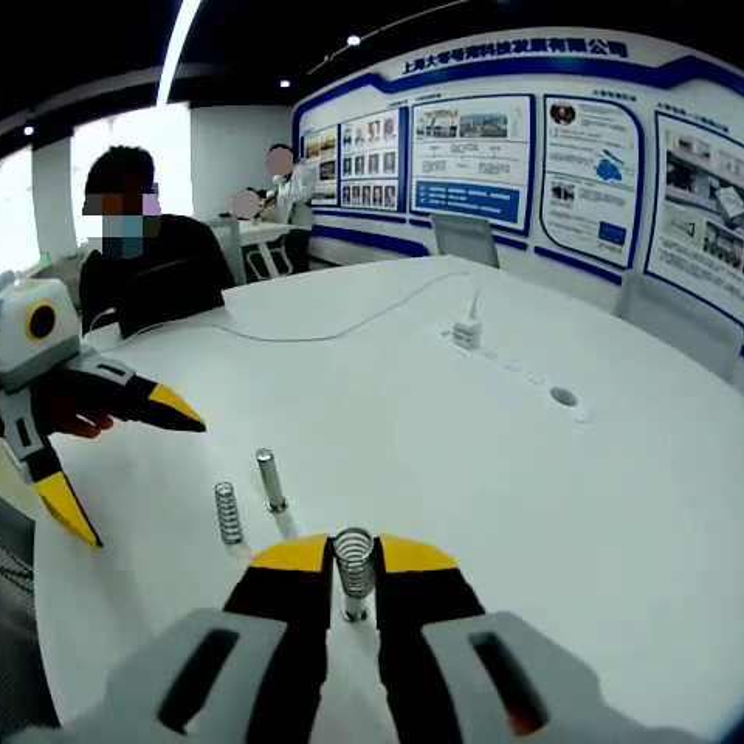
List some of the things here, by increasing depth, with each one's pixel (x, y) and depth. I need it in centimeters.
white power strip: [564, 399]; 35.4 cm
white plug adapter: [465, 332]; 44.5 cm
black laptop: [180, 289]; 54.1 cm
gray mesh chair: [471, 239]; 148.9 cm
blue white poster board: [471, 155]; 191.7 cm
blue white poster board: [371, 160]; 282.9 cm
blue white poster board: [320, 146]; 342.5 cm

